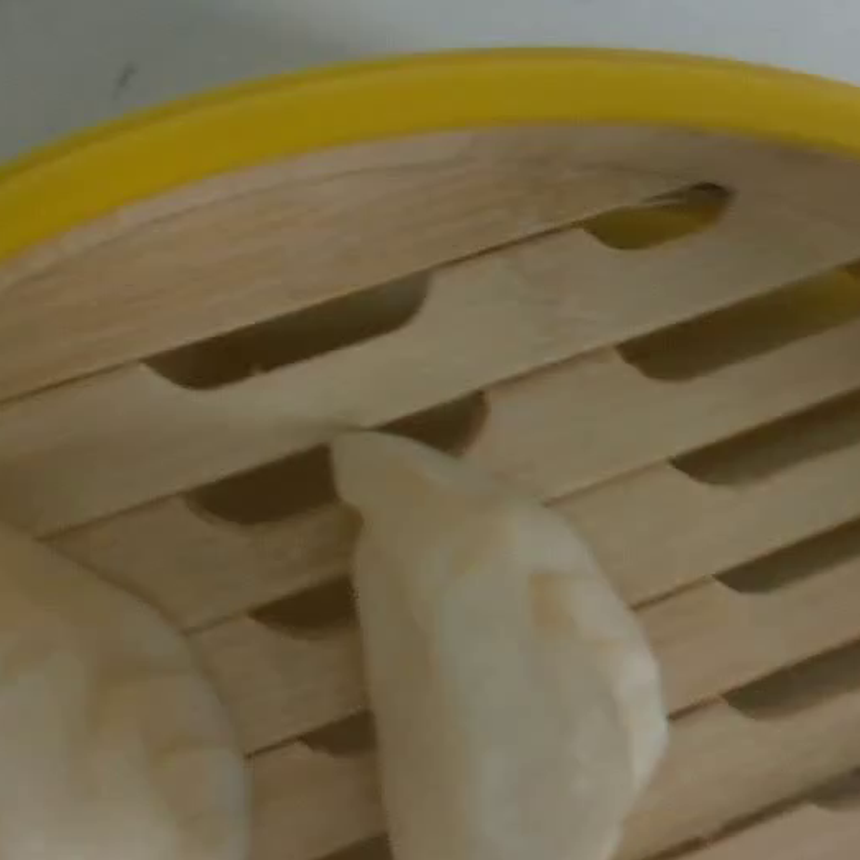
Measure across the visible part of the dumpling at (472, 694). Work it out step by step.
Actual size: about 3.0 cm
Edges: (373, 709), (657, 669)
Apparent size = sqrt((657 - 373)^2 + (709 - 669)^2) = 287 px
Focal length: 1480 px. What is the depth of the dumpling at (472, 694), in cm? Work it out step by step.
Depth = focal length * actual size / apparent size = 1480 * 3.0 / 287 = 15.5 cm
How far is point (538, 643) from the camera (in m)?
0.144
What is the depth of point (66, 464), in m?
0.149
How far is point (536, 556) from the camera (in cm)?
15.0
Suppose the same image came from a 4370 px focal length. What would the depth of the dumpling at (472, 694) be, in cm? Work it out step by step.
Depth = focal length * actual size / apparent size = 4370 * 3.0 / 287 = 45.7 cm
